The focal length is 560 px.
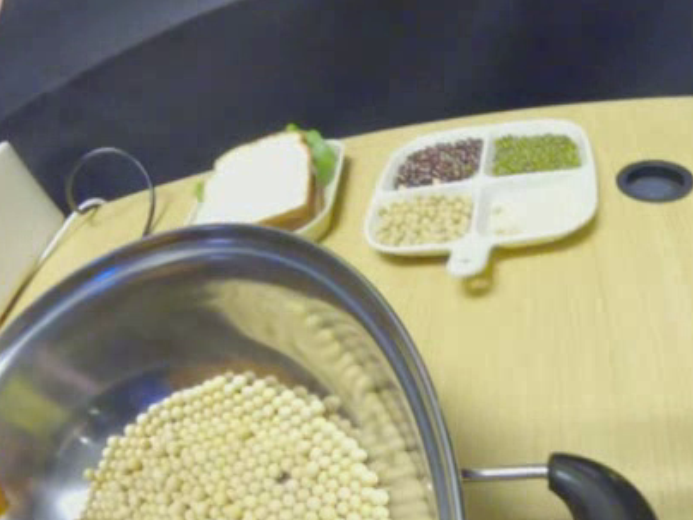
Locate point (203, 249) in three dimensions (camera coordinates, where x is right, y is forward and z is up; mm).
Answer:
(-60, 224, 6)

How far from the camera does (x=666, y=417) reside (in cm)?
21.3

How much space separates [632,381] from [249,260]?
18.9 cm

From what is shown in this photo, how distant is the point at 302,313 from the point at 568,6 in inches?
20.65

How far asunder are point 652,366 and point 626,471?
6.7cm

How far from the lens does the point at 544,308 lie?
29.9 centimetres

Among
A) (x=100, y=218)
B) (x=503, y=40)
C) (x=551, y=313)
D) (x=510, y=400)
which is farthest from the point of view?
(x=100, y=218)

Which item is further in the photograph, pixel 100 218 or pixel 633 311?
pixel 100 218

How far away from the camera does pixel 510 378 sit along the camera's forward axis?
0.886 ft

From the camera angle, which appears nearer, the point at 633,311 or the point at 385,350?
the point at 385,350

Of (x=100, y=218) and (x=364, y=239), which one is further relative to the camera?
(x=100, y=218)

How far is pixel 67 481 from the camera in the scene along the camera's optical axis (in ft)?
0.816

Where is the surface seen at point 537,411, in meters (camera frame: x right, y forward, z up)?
(0.091, 0.247, -0.083)

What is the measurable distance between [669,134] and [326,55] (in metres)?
0.404

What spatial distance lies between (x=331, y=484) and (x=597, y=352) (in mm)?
161

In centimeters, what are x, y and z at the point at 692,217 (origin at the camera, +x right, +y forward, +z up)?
(22.2, 31.1, 3.9)

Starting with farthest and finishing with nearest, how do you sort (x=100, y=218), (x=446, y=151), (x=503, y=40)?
(x=100, y=218)
(x=503, y=40)
(x=446, y=151)

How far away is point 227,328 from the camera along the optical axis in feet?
0.774

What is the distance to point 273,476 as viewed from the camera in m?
0.201

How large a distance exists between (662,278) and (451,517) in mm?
244

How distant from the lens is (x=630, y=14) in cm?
50.3

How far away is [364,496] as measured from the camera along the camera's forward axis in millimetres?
177

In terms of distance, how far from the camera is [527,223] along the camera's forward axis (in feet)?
1.130
